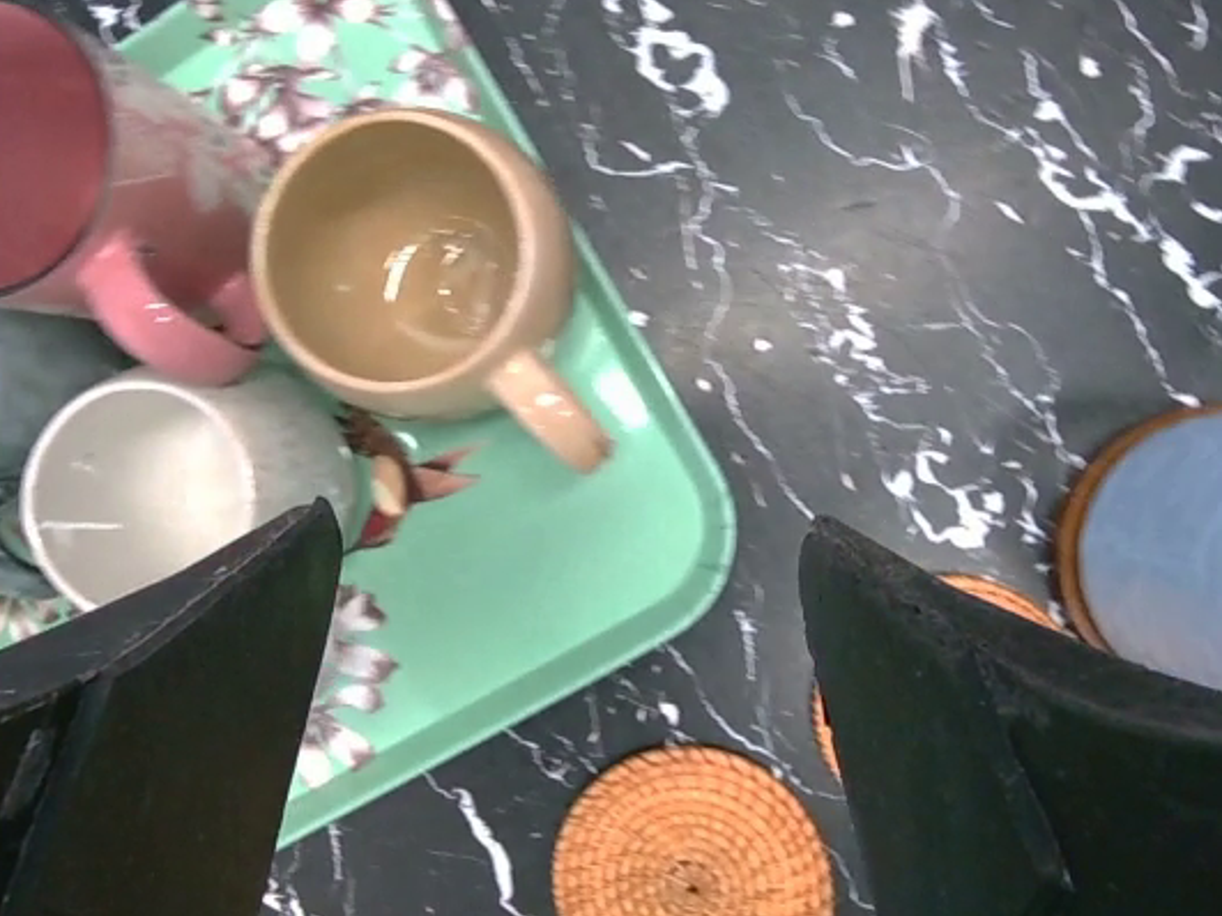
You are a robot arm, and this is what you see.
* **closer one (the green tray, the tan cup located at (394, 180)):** The tan cup.
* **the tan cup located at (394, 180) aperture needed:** 0.097 m.
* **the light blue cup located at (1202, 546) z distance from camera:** 0.254 m.
